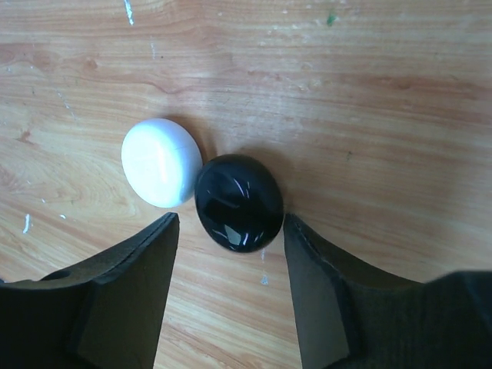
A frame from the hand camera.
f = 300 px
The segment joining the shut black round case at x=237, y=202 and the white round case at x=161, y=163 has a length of 2 inches.
